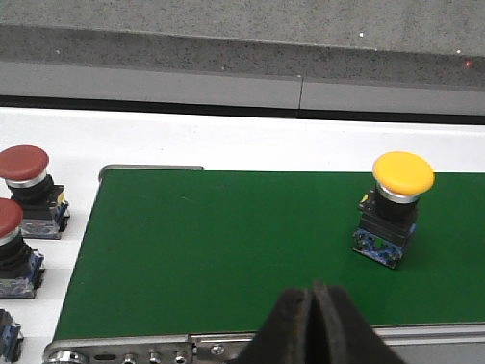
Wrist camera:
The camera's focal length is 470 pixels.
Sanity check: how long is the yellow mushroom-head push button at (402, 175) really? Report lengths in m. 0.078
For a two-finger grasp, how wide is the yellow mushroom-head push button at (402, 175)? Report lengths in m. 0.038
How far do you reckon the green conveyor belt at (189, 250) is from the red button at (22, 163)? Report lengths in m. 0.150
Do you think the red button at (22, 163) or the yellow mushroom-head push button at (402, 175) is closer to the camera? yellow mushroom-head push button
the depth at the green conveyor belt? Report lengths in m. 0.327
